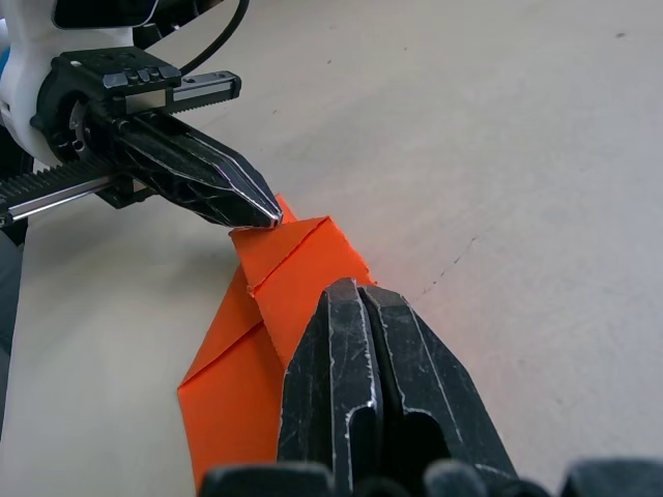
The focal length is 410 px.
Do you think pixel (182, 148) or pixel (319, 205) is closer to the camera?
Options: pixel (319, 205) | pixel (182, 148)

pixel (182, 148)

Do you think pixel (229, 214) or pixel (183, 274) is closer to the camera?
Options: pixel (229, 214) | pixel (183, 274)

pixel (229, 214)

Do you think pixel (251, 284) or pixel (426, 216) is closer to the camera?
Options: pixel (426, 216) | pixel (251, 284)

pixel (251, 284)

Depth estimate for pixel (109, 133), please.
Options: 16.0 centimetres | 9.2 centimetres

16.0 centimetres

